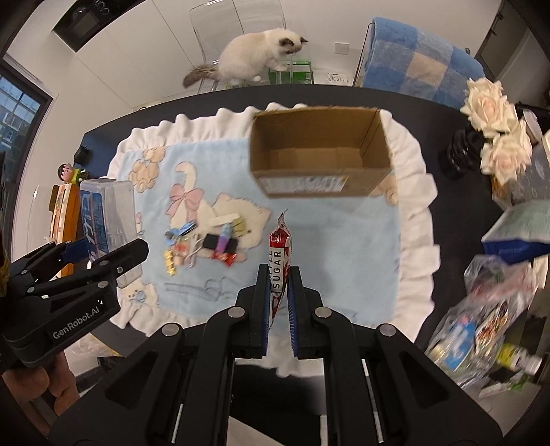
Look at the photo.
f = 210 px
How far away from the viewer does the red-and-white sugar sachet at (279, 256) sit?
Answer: 0.106 meters
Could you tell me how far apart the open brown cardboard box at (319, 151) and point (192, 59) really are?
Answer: 1.319 meters
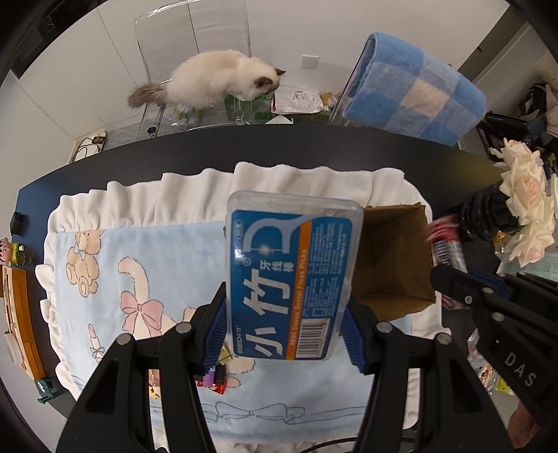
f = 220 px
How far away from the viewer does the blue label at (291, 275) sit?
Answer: 0.083 meters
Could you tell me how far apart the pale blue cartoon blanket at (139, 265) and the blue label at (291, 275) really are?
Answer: 0.308 meters
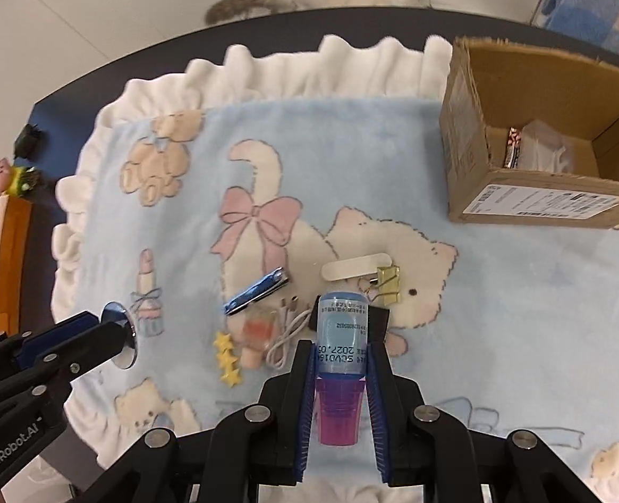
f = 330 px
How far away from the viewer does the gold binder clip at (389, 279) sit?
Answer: 0.280 meters
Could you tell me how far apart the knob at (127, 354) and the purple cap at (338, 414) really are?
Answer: 0.121 meters
